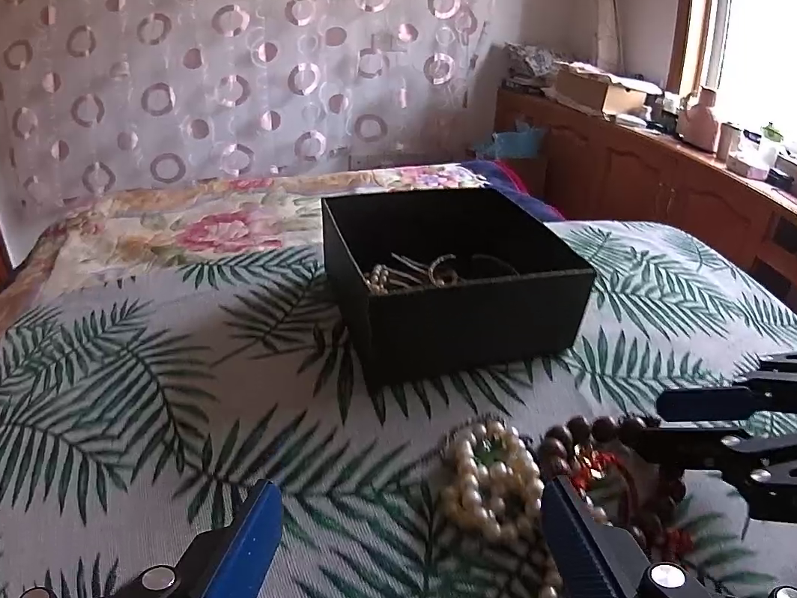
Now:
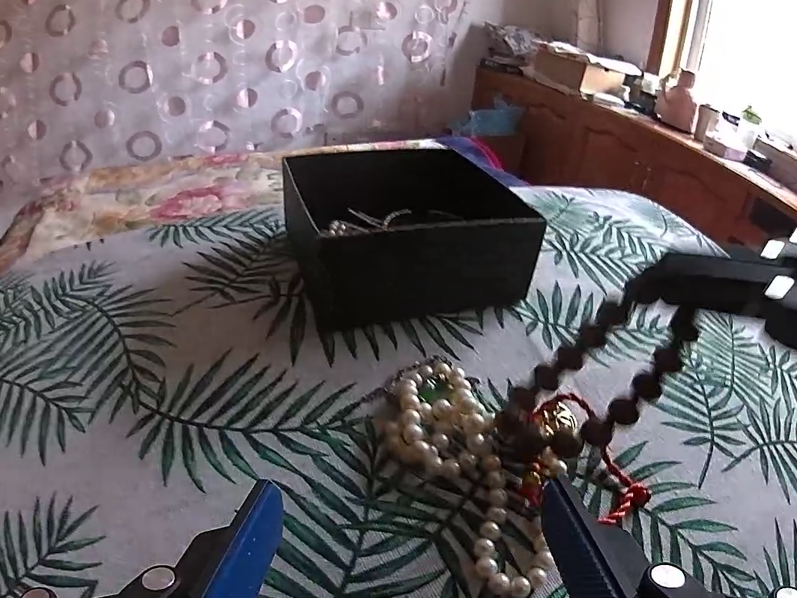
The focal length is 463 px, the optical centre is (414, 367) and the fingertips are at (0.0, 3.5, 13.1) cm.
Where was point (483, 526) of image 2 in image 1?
[541, 591]
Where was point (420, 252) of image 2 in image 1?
[471, 306]
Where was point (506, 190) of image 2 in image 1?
[545, 229]
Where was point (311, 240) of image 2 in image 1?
[359, 294]
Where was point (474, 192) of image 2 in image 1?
[513, 232]
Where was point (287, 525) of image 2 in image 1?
[346, 592]
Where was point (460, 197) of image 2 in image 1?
[500, 237]
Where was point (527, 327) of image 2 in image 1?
[576, 379]
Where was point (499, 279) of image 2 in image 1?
[549, 331]
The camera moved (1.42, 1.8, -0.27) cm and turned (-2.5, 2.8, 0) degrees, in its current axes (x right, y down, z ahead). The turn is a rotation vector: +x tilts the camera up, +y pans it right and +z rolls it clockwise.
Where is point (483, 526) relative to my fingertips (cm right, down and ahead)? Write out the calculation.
In image 1: (541, 591)
Lens distortion: too large to triangulate
Estimated depth ≈ 15.9 cm
Right of the camera ≈ 2.5 cm
Down from the camera ≈ 5.7 cm
From the fingertips = (right, down, depth) − fingertips = (2.5, 5.7, 15.9) − (0.0, 3.5, 13.1) = (2.5, 2.2, 2.8) cm
Would closing now pinch that exact spot? no
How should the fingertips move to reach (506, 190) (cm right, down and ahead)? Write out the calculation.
In image 1: (545, 229)
Lens distortion: too large to triangulate
Estimated depth ≈ 26.3 cm
Right of the camera ≈ 5.6 cm
Down from the camera ≈ -10.8 cm
From the fingertips = (right, down, depth) − fingertips = (5.6, -10.8, 26.3) − (0.0, 3.5, 13.1) = (5.6, -14.3, 13.2) cm
Would closing now pinch that exact spot? no
